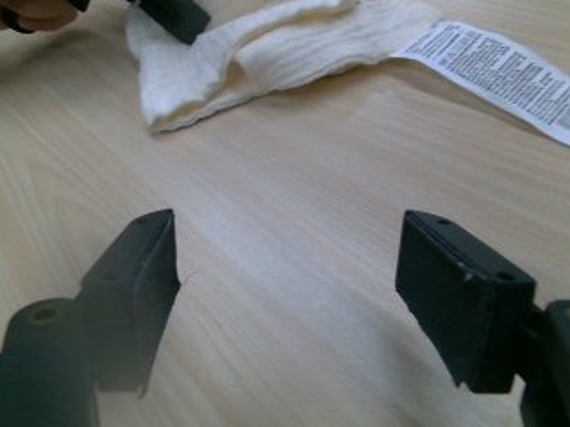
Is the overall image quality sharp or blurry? Blurry
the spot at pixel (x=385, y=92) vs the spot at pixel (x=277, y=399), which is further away the spot at pixel (x=385, y=92)
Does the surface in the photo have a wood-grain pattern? Yes, it does
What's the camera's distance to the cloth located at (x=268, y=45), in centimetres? 19.5 centimeters
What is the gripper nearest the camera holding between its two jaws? Nothing, the jaws are empty
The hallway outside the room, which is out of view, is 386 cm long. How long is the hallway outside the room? The hallway is 386 cm long.
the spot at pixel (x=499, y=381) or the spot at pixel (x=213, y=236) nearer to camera the spot at pixel (x=499, y=381)
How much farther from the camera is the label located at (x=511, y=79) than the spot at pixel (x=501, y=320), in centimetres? 11.3 centimeters
